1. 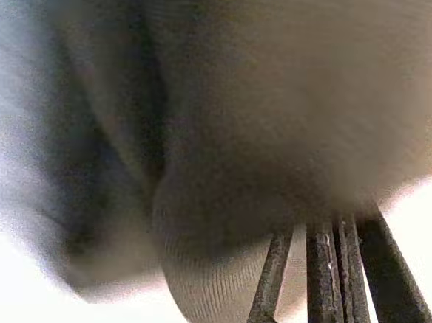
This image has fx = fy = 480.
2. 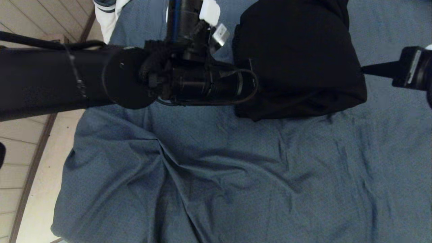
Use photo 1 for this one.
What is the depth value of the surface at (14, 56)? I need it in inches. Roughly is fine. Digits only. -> 6
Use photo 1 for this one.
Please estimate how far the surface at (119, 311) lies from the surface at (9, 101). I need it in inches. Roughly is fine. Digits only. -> 3
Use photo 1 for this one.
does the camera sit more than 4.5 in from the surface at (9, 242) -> yes
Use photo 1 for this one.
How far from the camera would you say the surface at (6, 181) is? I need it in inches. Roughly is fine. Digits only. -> 6
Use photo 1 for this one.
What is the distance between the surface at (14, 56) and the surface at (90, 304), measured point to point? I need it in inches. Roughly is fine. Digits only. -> 3
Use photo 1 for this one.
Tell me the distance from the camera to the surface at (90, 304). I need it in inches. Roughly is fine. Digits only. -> 7
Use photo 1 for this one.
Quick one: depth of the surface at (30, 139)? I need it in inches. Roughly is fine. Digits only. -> 6
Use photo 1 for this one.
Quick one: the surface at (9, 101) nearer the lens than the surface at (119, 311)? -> yes
